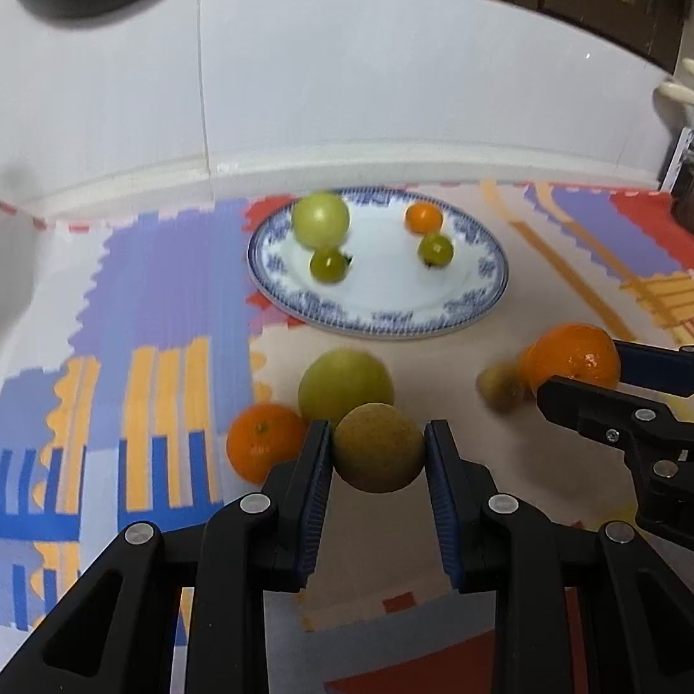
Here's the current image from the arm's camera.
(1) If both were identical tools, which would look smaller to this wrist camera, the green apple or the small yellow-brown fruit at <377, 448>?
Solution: the green apple
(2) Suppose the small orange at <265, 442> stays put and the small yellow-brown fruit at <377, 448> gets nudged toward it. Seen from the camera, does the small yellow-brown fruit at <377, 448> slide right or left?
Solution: left
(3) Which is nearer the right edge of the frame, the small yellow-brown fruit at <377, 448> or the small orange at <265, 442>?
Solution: the small yellow-brown fruit
